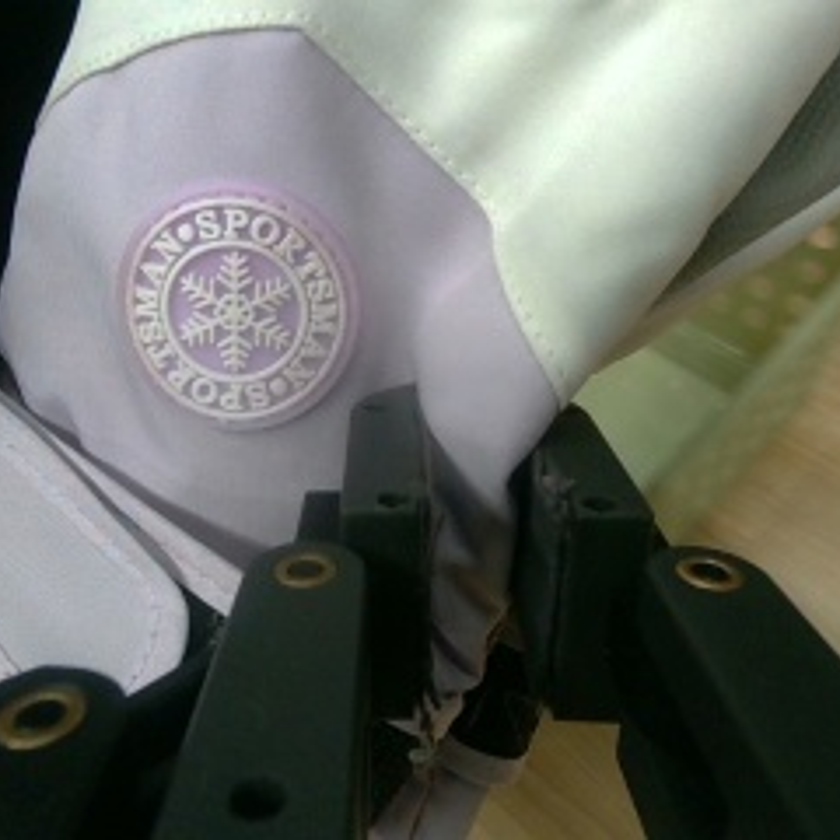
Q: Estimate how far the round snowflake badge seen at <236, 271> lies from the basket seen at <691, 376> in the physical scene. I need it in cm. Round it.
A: approximately 26 centimeters
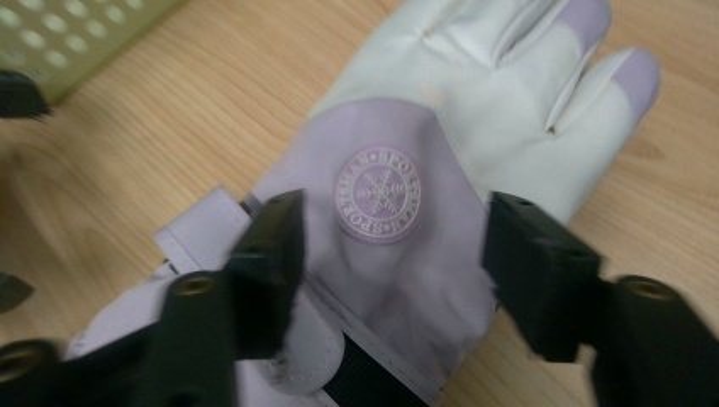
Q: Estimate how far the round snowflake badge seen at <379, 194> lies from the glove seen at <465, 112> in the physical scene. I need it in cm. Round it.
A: approximately 4 centimeters
